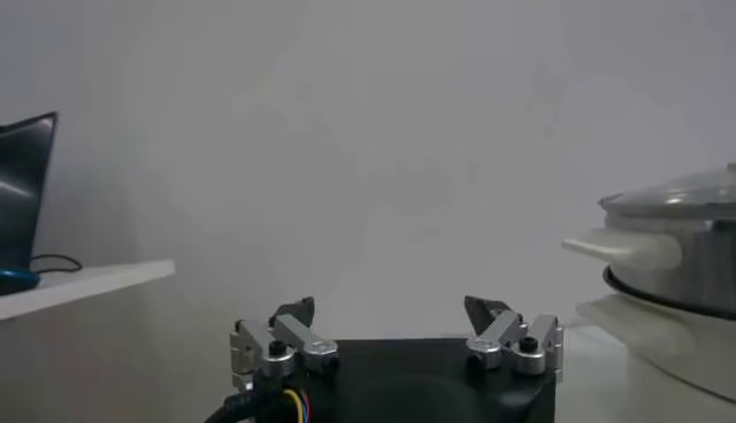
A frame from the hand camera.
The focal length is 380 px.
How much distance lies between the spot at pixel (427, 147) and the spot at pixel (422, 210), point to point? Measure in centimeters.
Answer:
10.4
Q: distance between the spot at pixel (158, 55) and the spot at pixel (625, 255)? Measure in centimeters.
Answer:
74.1
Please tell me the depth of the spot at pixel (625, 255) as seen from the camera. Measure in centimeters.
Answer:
26.2
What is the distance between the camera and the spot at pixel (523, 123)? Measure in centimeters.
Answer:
60.6
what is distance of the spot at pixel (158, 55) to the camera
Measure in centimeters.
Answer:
65.3
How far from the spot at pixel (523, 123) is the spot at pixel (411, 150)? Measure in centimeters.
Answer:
18.5
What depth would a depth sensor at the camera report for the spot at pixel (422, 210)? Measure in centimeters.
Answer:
63.2
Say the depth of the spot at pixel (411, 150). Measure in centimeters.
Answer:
62.6
